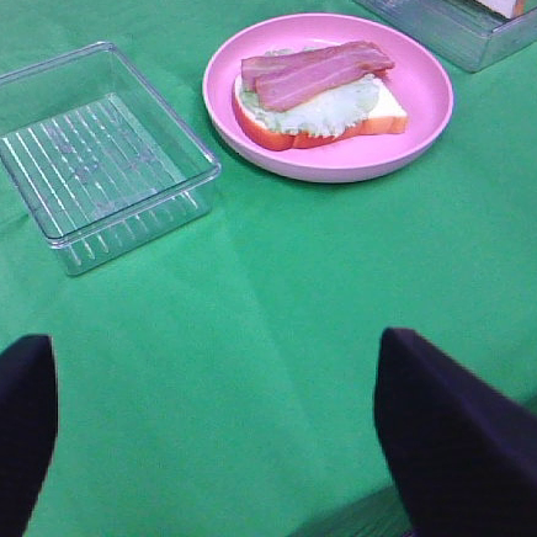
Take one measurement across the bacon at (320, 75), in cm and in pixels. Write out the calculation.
True span ≈ 13.2 cm
Endpoints: (247, 87), (393, 64)
Span in the image = √((393 - 247)² + (87 - 64)²) = 148 px
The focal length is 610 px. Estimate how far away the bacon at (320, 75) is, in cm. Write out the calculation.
Depth = focal length · true span / span in the image = 610 · 13.2 / 148 = 54.4 cm
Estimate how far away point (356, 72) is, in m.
0.528
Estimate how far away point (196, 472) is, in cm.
34.7
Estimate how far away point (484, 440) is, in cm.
7.9
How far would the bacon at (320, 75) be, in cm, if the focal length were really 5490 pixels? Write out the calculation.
Depth = focal length · true span / span in the image = 5490 · 13.2 / 148 = 489.6 cm
